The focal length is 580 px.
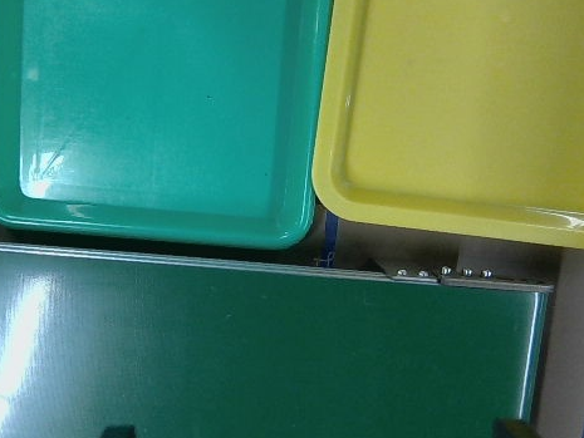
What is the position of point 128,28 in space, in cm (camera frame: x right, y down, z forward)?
(-12.4, -14.5, 44.0)

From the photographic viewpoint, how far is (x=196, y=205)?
1.510 ft

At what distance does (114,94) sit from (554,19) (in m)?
0.340

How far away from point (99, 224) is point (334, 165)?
0.597ft

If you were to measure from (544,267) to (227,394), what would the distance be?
0.895ft

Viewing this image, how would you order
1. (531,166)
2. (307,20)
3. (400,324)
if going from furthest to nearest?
1. (531,166)
2. (307,20)
3. (400,324)

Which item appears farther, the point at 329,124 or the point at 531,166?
the point at 531,166

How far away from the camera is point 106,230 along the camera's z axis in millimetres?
434

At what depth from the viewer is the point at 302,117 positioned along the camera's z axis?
441mm

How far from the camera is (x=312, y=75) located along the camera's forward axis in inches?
16.90

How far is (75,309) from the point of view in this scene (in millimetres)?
398

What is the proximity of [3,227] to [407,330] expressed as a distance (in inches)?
12.69

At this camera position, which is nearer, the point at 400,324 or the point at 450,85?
the point at 400,324

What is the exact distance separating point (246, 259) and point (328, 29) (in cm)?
18.6

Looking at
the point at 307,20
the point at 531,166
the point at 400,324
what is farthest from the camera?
the point at 531,166

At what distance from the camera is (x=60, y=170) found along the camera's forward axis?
17.78 inches

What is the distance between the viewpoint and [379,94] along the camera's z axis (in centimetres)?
45.5

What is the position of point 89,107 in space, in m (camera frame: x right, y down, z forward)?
(-0.156, -0.086, 0.446)

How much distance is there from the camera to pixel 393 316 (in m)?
0.408

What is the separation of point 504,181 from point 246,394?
0.258 m

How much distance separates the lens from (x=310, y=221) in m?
0.443

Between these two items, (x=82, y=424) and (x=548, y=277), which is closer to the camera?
(x=82, y=424)

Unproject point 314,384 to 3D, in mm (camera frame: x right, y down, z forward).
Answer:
(16, 117, 412)
